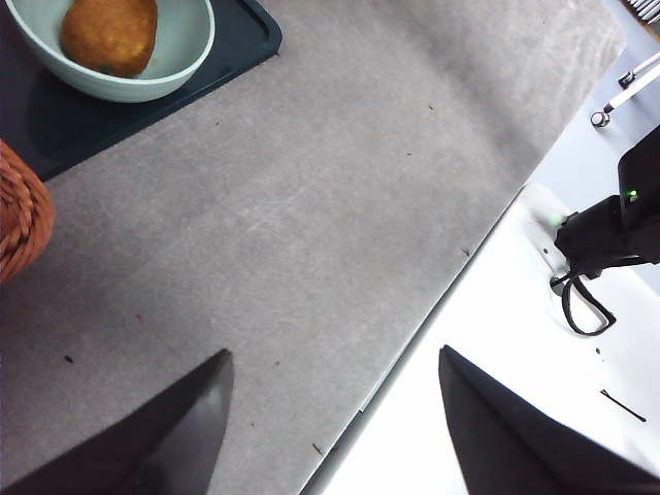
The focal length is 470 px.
Input: Which direction, right or left, gets the bowl @ (187, 23) over to the dark rectangular plate @ (56, 126)?
Output: left
Input: Toward the dark rectangular plate @ (56, 126), does the bowl @ (187, 23) need to move up or down in the image?
Output: down
